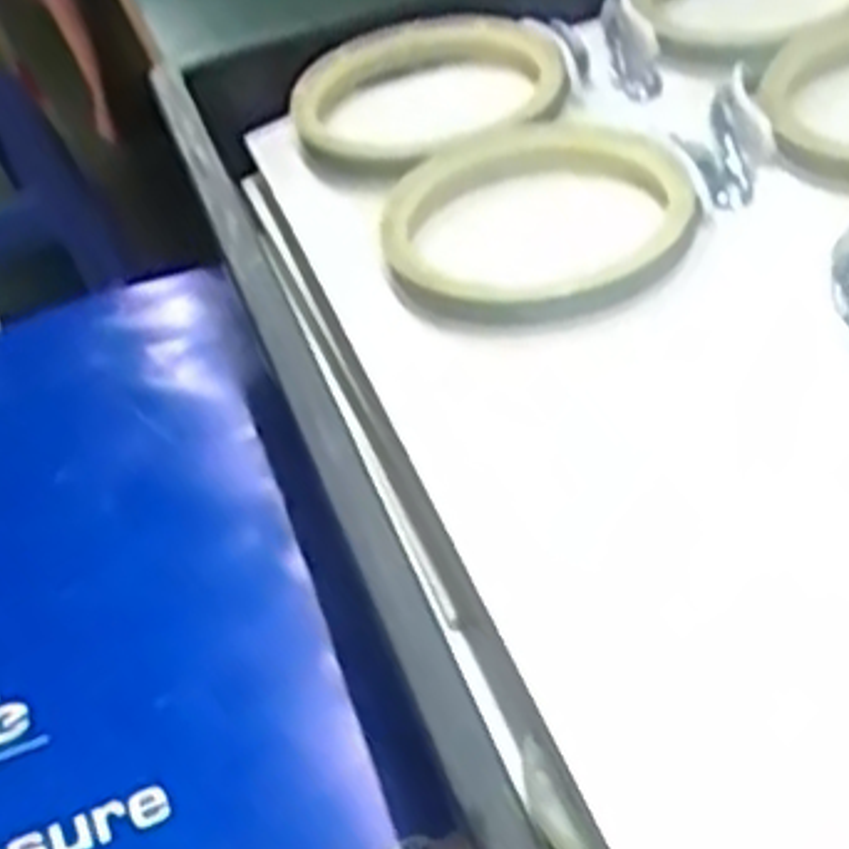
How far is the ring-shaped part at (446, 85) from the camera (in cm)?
63.2
